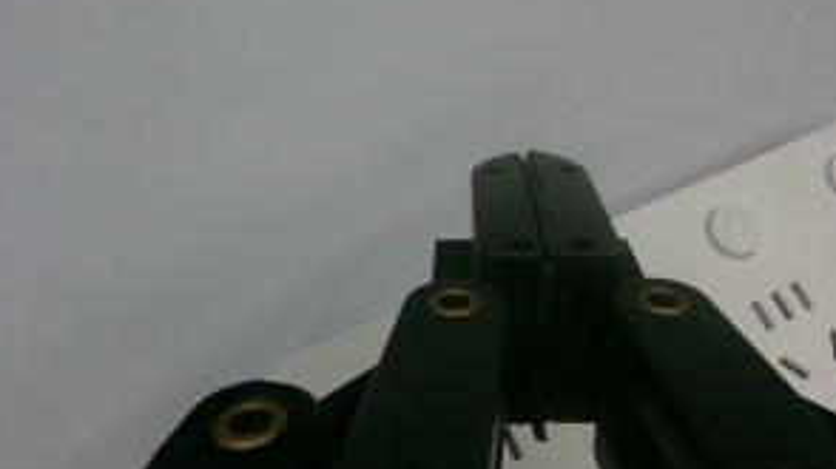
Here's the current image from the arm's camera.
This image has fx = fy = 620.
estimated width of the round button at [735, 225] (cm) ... 1.5
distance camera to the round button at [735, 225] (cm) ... 16.7
